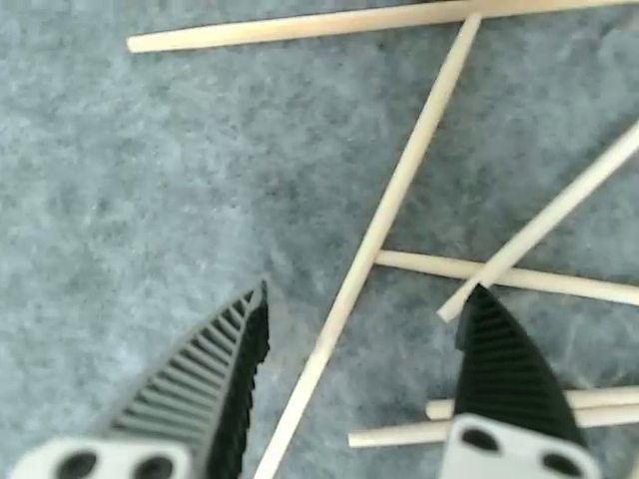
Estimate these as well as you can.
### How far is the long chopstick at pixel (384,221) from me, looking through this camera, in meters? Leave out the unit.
0.142

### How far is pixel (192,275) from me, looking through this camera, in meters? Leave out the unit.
0.143

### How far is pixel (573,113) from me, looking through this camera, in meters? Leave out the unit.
0.140

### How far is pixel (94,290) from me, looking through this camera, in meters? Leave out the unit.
0.144

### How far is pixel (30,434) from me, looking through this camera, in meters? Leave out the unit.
0.148

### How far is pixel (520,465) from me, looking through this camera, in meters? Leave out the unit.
0.069

